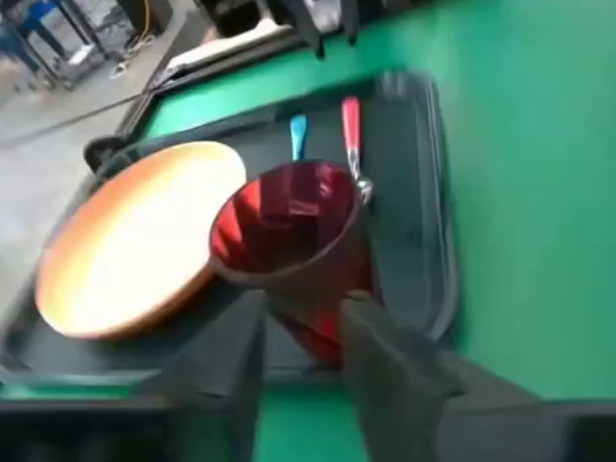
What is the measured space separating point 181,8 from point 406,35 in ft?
13.691

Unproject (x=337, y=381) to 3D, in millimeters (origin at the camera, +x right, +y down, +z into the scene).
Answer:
(18, 93, 273)

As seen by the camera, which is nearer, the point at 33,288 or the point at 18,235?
the point at 33,288

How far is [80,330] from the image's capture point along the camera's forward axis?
36.7 cm

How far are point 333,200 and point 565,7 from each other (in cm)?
38.0

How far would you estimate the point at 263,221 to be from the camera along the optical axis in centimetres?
27.5

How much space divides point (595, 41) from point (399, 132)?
0.603 ft

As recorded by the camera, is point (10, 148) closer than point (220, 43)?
No

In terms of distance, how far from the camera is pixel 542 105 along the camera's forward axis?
38.2cm

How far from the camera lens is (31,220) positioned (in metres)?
2.508

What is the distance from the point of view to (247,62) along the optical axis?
66.8 cm

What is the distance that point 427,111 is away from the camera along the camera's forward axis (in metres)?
0.426

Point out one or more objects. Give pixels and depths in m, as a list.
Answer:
- pink-red handle (351, 121): 0.462 m
- cup (293, 243): 0.287 m
- blue handle (297, 134): 0.494 m

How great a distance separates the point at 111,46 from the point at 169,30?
0.642 meters

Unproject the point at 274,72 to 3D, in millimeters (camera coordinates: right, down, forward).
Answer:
(-50, -229, 625)

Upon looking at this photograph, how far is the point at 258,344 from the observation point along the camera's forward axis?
0.086m

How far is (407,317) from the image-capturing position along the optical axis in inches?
11.59

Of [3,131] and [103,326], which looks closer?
[103,326]
